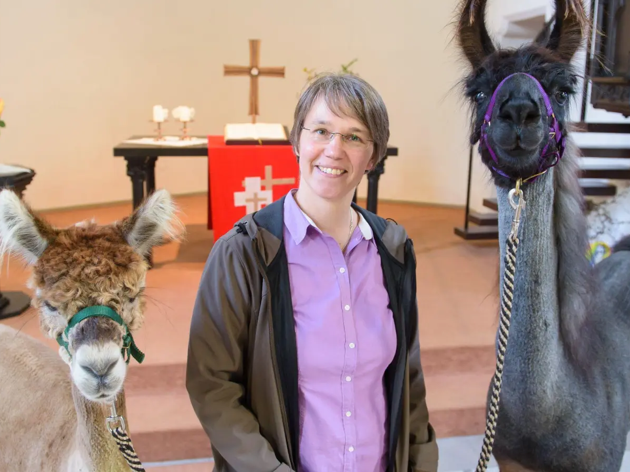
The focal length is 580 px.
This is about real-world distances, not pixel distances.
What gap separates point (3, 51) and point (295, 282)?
613 centimetres

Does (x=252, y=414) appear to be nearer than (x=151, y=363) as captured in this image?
Yes

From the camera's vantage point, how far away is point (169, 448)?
9.08 feet

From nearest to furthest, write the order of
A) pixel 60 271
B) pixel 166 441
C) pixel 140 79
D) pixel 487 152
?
1. pixel 60 271
2. pixel 487 152
3. pixel 166 441
4. pixel 140 79

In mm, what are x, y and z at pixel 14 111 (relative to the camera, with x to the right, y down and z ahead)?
(-3228, -1341, 6272)

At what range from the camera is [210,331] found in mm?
1231

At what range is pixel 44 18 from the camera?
632cm

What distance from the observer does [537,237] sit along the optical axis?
61.1 inches

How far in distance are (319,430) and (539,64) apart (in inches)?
42.0

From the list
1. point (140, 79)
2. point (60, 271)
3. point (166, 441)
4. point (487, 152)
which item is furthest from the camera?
point (140, 79)

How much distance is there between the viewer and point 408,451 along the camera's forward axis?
4.73 feet

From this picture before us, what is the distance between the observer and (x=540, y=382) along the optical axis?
161 cm

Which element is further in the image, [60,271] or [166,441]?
[166,441]

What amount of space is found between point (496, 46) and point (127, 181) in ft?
20.1

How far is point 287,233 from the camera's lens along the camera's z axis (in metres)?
1.33

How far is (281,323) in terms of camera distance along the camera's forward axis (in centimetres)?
126

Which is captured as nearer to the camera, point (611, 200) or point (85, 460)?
point (85, 460)

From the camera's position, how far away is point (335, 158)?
1.25 meters

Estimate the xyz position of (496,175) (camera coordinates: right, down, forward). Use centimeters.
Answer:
(49, -16, 157)

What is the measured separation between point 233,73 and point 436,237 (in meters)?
2.59

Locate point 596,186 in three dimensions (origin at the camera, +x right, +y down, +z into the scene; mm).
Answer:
(2024, -353, 4214)

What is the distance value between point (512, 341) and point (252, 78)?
180 inches

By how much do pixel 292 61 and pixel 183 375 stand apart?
17.7 feet
